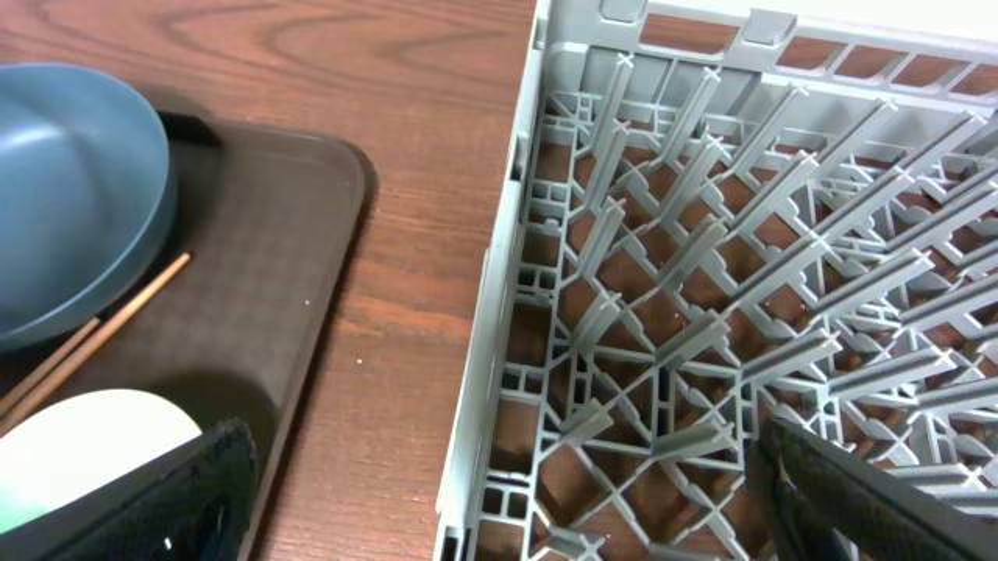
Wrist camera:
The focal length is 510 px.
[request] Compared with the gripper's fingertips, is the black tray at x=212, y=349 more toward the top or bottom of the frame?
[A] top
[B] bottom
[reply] [A] top
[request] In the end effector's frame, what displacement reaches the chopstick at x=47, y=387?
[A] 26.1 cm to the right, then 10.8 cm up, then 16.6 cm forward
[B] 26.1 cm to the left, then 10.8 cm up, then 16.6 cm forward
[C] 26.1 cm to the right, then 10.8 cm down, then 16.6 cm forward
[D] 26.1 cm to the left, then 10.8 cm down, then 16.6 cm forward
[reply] [D] 26.1 cm to the left, then 10.8 cm down, then 16.6 cm forward
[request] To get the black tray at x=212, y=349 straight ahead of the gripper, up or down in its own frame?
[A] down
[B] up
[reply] [A] down
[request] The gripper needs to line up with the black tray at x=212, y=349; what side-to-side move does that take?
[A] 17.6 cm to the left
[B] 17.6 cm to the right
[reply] [A] 17.6 cm to the left
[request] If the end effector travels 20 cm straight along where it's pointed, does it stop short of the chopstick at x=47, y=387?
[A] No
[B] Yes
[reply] [A] No
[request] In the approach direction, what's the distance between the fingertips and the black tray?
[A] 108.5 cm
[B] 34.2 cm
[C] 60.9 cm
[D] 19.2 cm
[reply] [D] 19.2 cm
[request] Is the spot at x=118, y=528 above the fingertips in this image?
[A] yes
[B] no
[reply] [B] no
